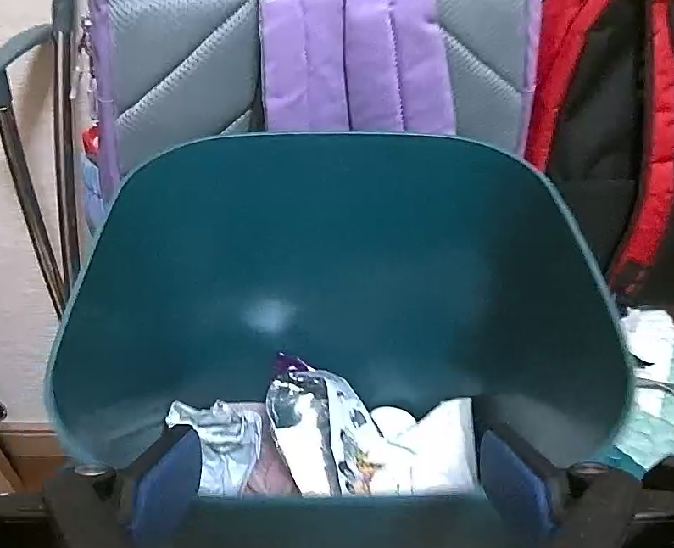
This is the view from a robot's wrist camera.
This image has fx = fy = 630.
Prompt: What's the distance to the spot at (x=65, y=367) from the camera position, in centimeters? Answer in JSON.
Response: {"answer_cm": 22.7}

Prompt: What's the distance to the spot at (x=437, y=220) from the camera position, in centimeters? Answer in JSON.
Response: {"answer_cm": 38.3}

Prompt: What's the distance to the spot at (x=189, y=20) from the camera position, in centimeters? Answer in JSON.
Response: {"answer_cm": 36.3}

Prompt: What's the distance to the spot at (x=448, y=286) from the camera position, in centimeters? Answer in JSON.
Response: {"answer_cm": 40.4}

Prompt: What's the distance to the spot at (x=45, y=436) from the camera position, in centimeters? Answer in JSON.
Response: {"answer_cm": 90.6}

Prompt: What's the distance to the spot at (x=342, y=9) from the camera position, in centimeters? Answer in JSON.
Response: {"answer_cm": 36.0}

